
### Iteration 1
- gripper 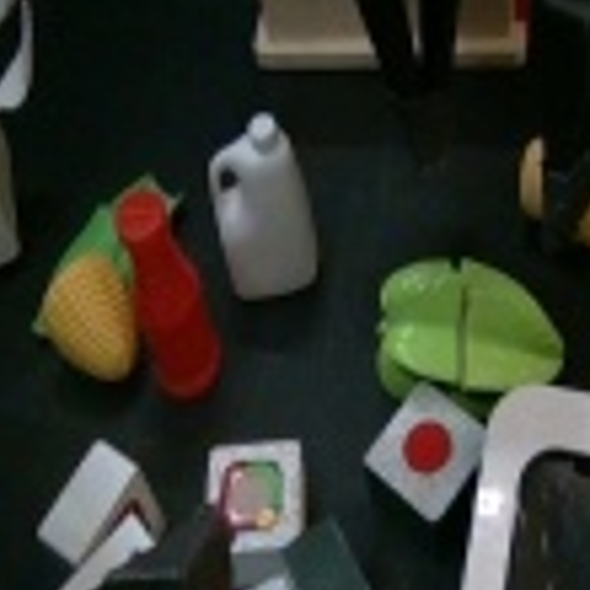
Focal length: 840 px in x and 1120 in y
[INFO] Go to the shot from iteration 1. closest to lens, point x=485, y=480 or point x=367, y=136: point x=485, y=480

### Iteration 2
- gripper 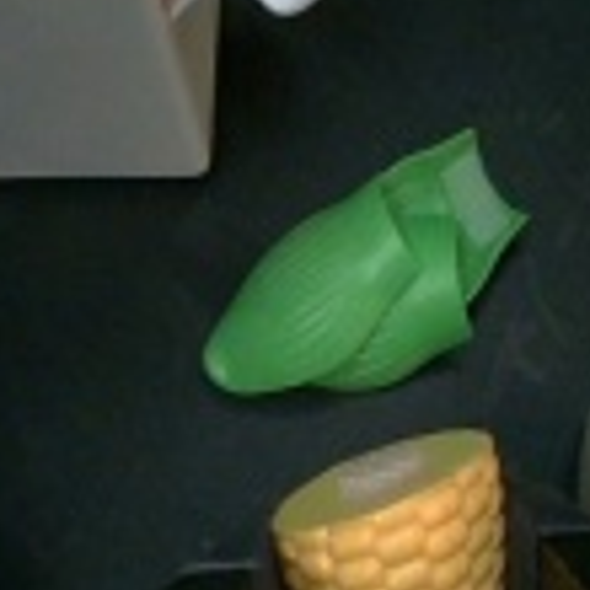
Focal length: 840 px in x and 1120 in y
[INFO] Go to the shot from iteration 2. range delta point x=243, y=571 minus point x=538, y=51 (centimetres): -12
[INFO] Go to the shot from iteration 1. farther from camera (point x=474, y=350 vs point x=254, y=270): point x=254, y=270
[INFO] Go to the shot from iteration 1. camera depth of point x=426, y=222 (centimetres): 40
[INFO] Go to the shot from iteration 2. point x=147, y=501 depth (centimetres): 21
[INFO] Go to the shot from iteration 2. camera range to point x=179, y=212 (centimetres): 23
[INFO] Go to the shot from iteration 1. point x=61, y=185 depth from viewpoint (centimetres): 46
